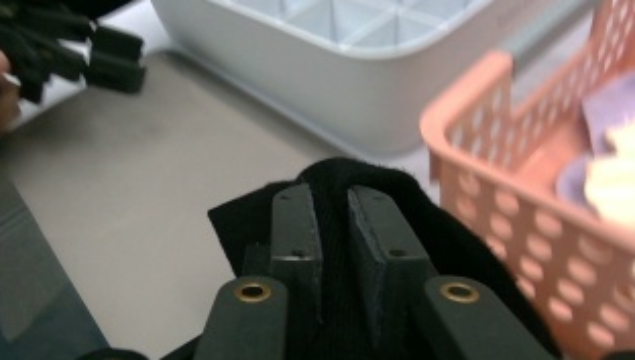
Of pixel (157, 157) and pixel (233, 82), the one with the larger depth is pixel (233, 82).
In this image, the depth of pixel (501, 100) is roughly 20.1 cm.
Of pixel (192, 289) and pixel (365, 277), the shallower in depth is pixel (365, 277).
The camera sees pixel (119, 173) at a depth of 30.3 cm.
